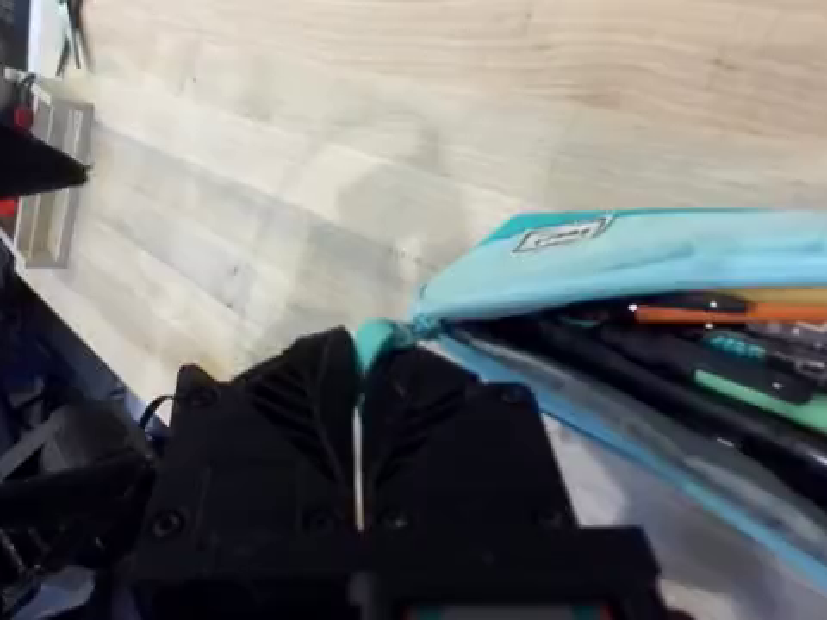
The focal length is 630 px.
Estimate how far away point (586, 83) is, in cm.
27.3
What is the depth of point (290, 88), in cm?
41.6
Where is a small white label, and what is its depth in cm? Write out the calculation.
Pixel: (576, 231)
Opposite edges: (519, 243), (608, 225)
Span in pixels = √((608 − 519)² + (243 − 225)²) = 91 px
Real span ≈ 3.0 cm
Depth = focal length × real span ÷ span in pixels = 630 × 3.0 ÷ 91 = 20.8 cm
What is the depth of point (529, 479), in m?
0.13
